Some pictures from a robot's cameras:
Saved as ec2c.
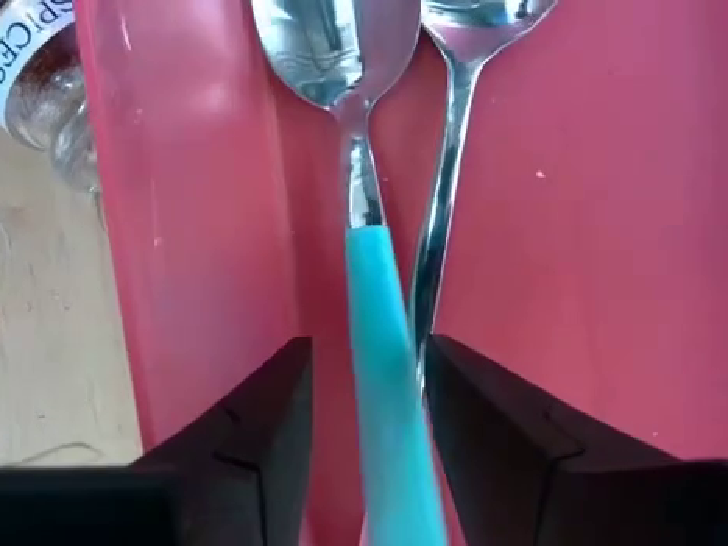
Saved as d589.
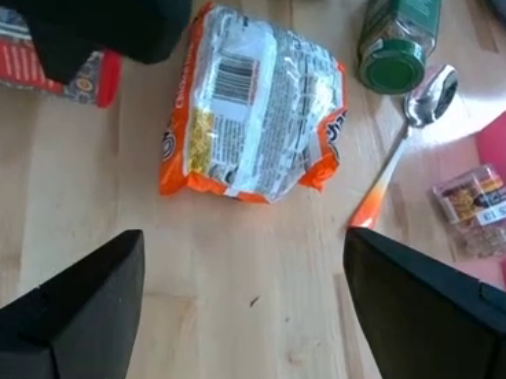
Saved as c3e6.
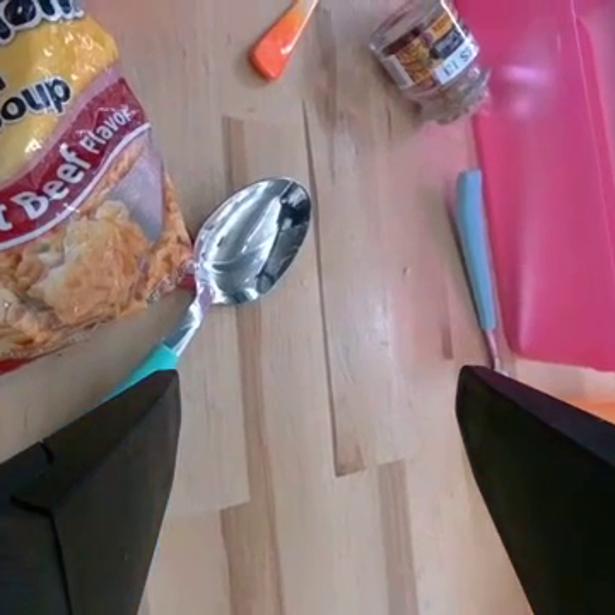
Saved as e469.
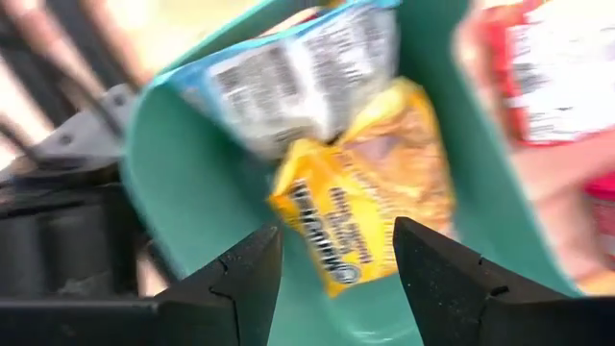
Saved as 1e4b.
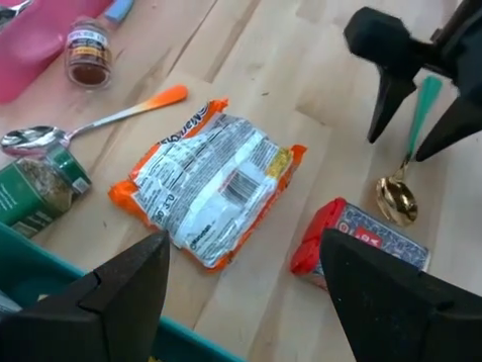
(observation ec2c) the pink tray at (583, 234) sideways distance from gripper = 2.0 inches to the right.
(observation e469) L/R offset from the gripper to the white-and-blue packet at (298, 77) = 0.6 inches to the left.
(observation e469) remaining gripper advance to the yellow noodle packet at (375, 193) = 4.0 inches.
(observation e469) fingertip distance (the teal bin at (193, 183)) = 4.7 inches.
